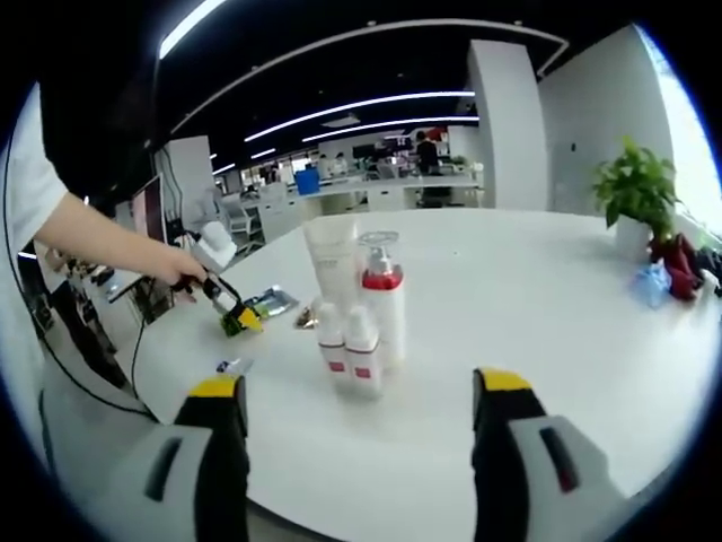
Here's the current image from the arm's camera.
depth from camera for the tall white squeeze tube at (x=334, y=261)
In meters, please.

0.241 meters

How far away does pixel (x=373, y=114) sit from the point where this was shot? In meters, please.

4.571 meters

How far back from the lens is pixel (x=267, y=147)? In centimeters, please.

470.1 centimeters

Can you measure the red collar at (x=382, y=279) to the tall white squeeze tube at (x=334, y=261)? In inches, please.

2.1 inches

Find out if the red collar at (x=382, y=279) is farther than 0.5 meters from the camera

No

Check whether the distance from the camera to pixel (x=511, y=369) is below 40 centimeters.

Yes

